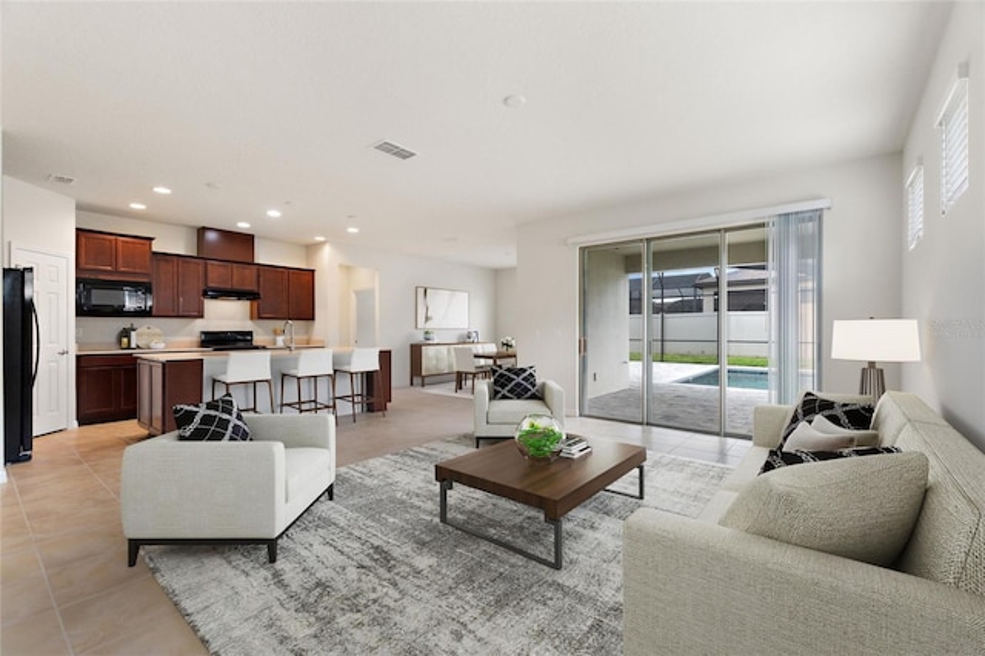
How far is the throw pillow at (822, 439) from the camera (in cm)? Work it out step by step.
Endpoints: (784, 441), (854, 440)
True span ≈ 30.0 cm
Span in pixels = sqrt((854 - 784)^2 + (441 - 440)^2) = 70 px
Focal length ≈ 450 px
Distance = focal length * true span / span in pixels = 450 * 30.0 / 70 = 192.9 cm
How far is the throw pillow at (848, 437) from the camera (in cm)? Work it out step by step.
Endpoints: (812, 432), (878, 433)
True span ≈ 30.4 cm
Span in pixels = sqrt((878 - 812)^2 + (433 - 432)^2) = 66 px
Distance = focal length * true span / span in pixels = 450 * 30.4 / 66 = 207.3 cm
